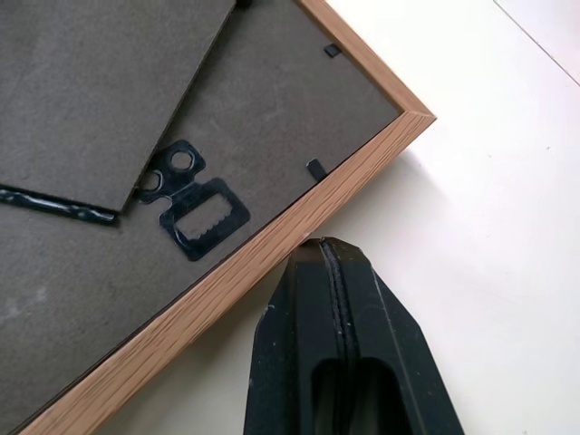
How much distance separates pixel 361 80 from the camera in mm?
126

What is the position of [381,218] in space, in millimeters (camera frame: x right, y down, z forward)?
(36, 1, 134)

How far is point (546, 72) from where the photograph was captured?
0.197 metres

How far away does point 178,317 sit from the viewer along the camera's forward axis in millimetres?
78

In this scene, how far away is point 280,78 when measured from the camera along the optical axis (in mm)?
121

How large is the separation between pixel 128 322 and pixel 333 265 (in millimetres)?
47

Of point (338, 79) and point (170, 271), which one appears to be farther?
point (338, 79)

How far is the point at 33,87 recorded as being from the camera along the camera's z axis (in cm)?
9.2

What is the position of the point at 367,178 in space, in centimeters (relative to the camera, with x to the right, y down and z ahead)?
(2.4, -1.1, 10.6)

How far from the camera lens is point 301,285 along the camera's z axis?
70mm

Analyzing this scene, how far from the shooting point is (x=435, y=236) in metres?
0.134

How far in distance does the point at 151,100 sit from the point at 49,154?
3.0 centimetres

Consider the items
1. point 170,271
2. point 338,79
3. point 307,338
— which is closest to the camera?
point 307,338

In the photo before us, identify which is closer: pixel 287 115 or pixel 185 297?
pixel 185 297

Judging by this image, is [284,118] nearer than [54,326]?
No

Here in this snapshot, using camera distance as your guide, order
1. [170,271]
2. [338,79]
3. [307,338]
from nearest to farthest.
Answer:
[307,338] → [170,271] → [338,79]

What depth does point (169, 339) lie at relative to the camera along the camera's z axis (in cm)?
7.6

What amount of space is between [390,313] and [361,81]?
8.9 cm

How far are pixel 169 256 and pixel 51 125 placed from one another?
0.146ft

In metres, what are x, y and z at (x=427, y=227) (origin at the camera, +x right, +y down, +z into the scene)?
(0.054, 0.004, 0.135)

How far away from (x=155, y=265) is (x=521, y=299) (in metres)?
0.126

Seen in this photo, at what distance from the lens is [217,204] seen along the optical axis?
0.320ft
